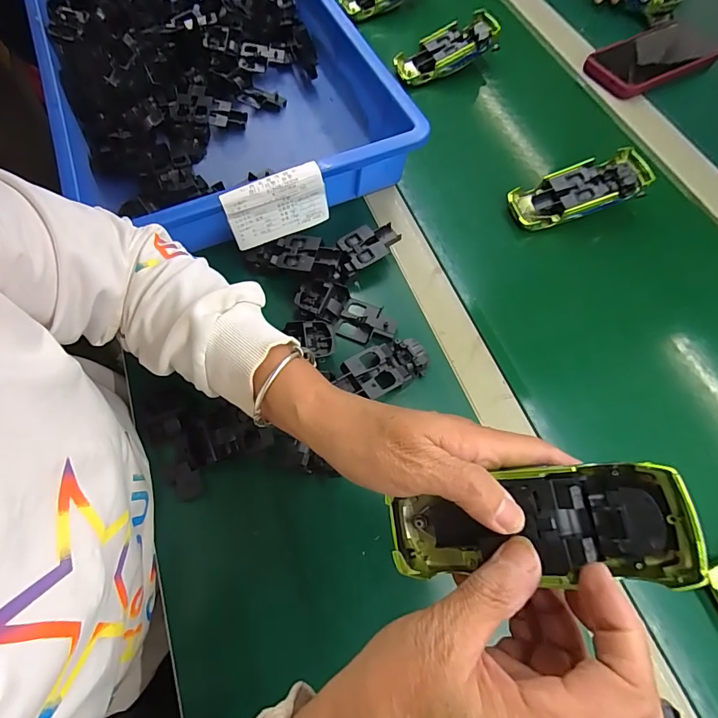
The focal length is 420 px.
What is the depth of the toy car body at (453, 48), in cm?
57.2
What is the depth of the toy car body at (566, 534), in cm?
21.3
